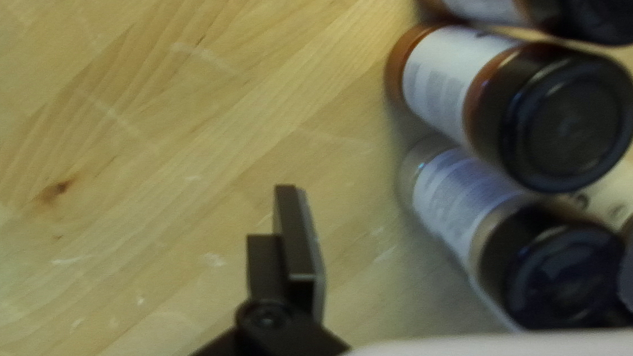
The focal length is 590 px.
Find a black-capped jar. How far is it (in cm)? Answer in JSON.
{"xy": [537, 251], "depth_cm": 19.6}
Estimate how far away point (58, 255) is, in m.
0.294
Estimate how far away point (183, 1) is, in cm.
25.6
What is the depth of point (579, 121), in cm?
17.9
